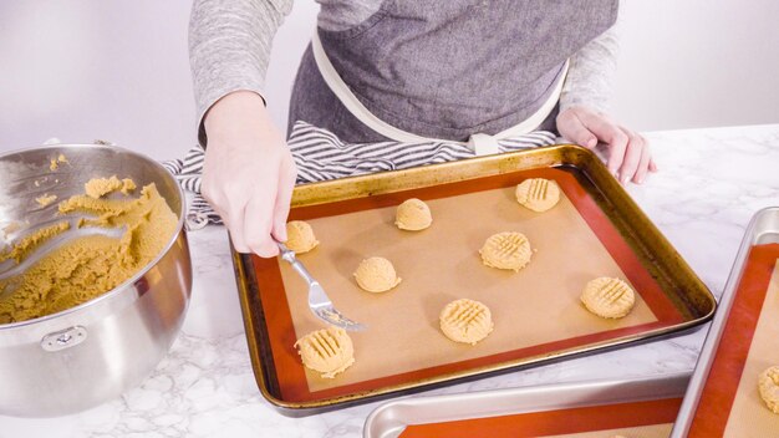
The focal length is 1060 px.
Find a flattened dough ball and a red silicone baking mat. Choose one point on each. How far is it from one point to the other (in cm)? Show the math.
Flattened dough ball: at (326, 351), depth ≈ 94.6 cm
Red silicone baking mat: at (453, 276), depth ≈ 106.1 cm
Difference across the image ≈ 13.5 cm
Depth difference = 106.1 - 94.6 = 11.5 cm
Straight-line distance = sqrt(difference across the image^2 + depth difference^2) = sqrt(13.5^2 + 11.5^2) = 17.7 cm
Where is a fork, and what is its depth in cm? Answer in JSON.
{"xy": [319, 295], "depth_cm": 99.9}
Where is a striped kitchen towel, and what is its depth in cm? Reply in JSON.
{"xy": [342, 158], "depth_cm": 119.9}
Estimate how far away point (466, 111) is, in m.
1.262
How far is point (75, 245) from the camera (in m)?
1.027
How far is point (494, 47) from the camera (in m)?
1.214
